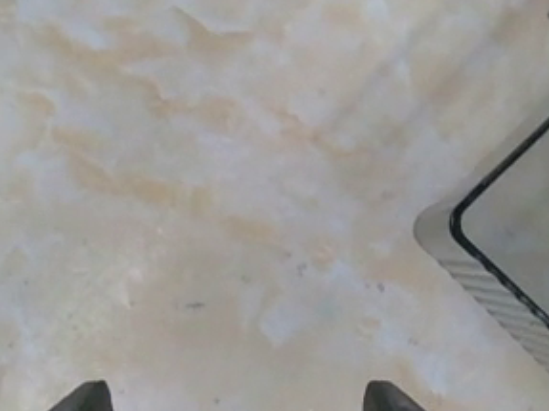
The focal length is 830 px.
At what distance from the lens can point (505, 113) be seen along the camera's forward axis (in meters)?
0.295

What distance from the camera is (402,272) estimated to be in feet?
0.949

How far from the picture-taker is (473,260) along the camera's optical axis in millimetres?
192

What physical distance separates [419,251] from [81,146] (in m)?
0.123

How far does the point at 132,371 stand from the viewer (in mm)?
282

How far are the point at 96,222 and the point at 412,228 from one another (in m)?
0.109

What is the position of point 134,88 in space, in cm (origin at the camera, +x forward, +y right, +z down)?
(28.9, -4.8, -3.9)

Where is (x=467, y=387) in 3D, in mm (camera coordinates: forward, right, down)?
(288, 68, 64)

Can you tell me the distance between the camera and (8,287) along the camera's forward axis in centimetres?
28.1

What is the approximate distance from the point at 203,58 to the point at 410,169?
8.1cm

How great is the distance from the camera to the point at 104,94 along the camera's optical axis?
0.288 meters

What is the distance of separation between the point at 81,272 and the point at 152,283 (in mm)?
25

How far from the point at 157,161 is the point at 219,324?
6.0cm

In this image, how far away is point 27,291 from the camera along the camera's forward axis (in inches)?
11.09

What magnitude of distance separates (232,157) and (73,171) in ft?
0.179

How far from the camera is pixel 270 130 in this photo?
29.0cm

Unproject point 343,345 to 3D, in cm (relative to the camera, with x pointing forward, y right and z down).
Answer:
(28.6, 2.4, 4.9)

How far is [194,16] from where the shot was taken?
0.957 ft
